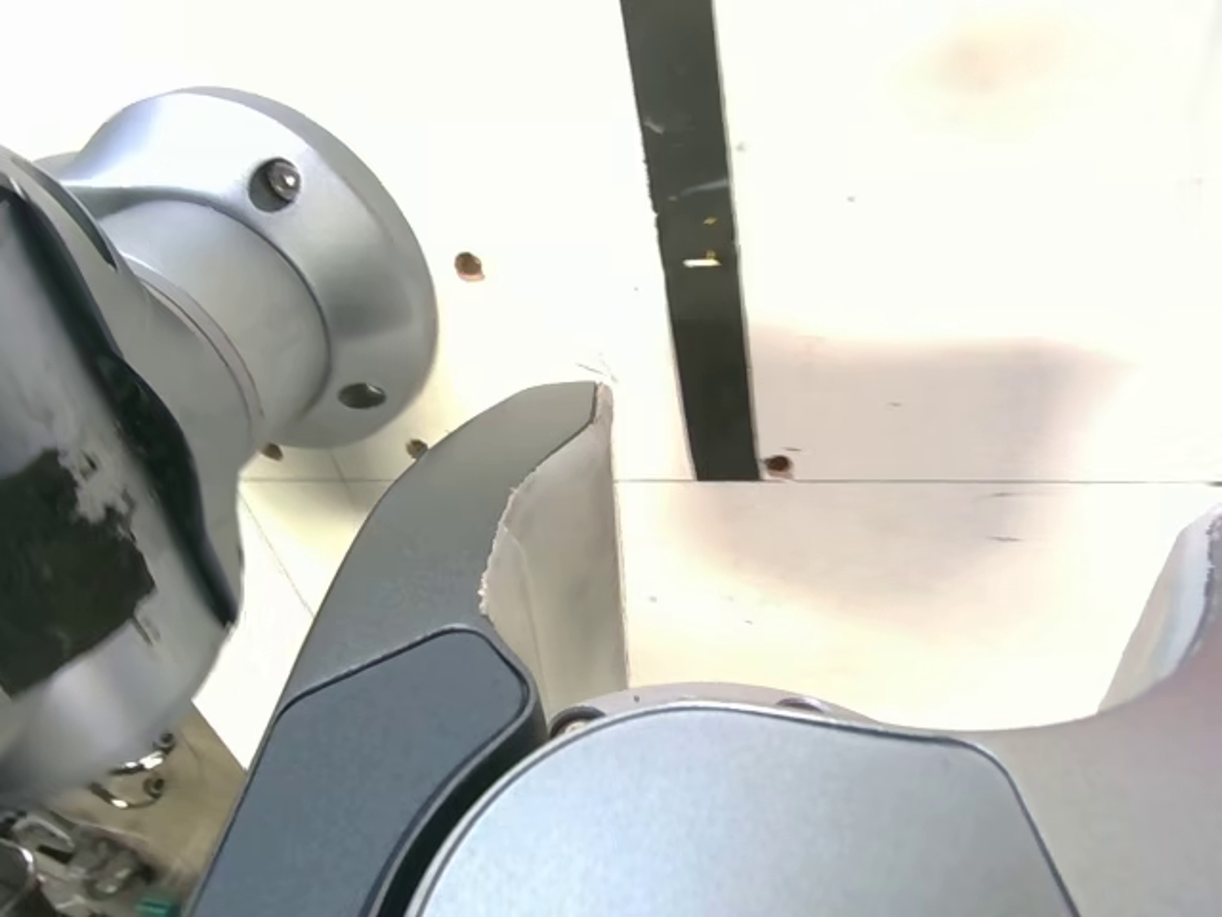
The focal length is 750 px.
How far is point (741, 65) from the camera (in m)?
0.159
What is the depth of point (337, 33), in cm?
17.3
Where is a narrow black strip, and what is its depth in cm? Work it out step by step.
Pixel: (688, 230)
Endpoints: (659, 243), (735, 235)
Size in pixels = √((735 - 659)² + (243 - 235)²) = 76 px
True size ≈ 1.9 cm
Depth = focal length × true size / size in pixels = 750 × 1.9 / 76 = 18.8 cm
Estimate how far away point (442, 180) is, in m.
0.189
